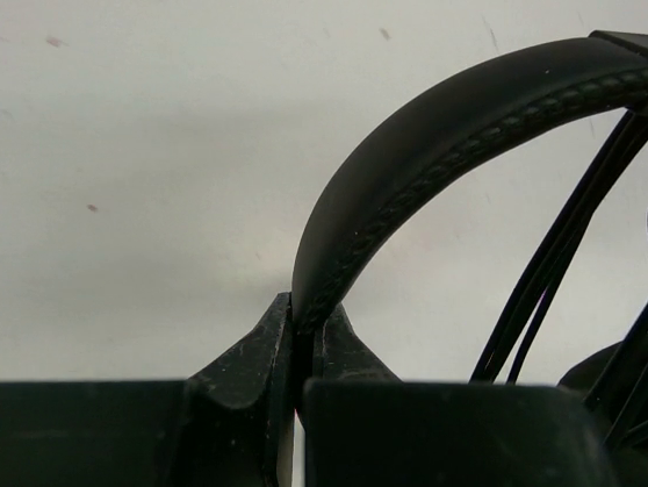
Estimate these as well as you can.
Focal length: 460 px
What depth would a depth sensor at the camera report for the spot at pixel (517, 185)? Seen from the camera, the spot at pixel (517, 185) lies at a depth of 0.424 m.
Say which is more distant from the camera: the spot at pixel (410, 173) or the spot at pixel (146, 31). As for the spot at pixel (410, 173) and the spot at pixel (146, 31), the farther away is the spot at pixel (146, 31).
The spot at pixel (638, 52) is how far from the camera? Looking through the camera, the spot at pixel (638, 52) is about 0.082 m away.
